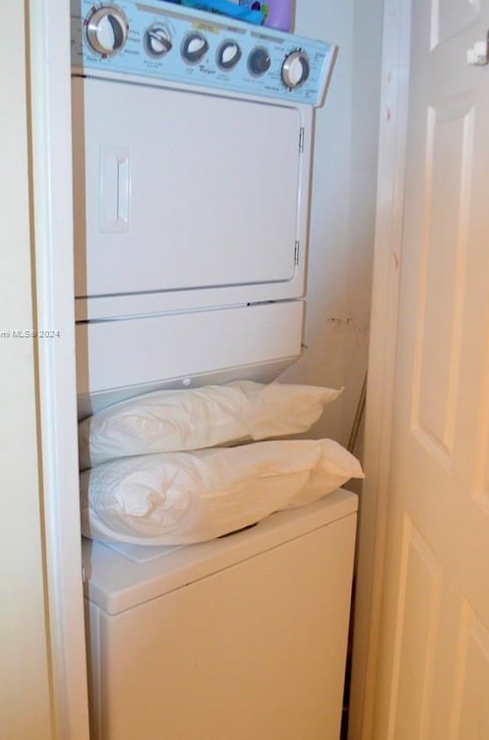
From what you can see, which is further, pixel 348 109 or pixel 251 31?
pixel 348 109

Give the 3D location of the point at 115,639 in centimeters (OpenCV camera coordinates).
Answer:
(-22, 46, 121)

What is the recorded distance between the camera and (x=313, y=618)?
5.23 ft

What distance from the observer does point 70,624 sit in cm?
112

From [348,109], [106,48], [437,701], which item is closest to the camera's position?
[106,48]

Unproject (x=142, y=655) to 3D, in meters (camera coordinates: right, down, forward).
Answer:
(-0.18, 0.50, 1.26)

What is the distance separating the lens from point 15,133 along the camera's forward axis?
929mm

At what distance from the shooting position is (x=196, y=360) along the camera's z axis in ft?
4.72

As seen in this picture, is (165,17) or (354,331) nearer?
(165,17)

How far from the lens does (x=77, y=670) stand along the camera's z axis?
1.15 meters

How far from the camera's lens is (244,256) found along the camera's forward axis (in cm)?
147

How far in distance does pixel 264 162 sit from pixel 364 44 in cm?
52

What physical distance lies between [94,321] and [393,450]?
0.77 m

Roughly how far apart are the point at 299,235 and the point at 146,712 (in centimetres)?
102

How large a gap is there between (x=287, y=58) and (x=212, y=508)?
0.93 metres

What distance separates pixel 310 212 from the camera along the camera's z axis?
1736 millimetres

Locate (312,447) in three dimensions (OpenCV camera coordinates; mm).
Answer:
(144, 164, 1488)

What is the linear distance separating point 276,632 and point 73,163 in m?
1.04

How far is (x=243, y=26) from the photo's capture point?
4.30 feet

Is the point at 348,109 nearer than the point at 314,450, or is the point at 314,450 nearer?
the point at 314,450

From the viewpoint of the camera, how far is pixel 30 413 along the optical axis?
1.02m

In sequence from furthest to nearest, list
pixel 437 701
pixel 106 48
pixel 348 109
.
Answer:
pixel 348 109 → pixel 437 701 → pixel 106 48

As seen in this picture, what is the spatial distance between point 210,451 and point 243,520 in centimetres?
16
